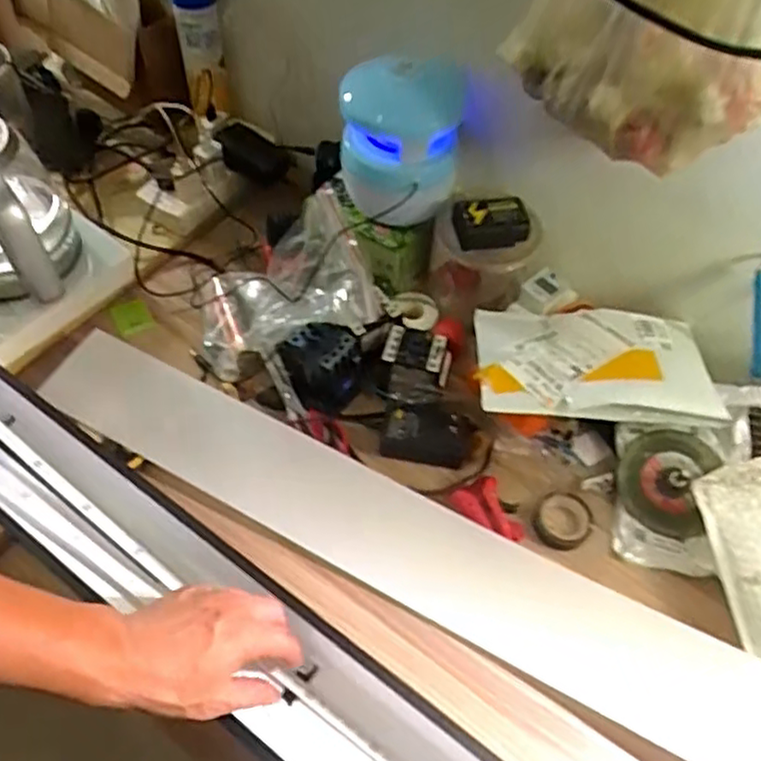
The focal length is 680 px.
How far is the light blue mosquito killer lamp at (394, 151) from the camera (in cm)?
72.1
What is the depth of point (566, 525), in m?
0.643
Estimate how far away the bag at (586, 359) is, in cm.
68.9
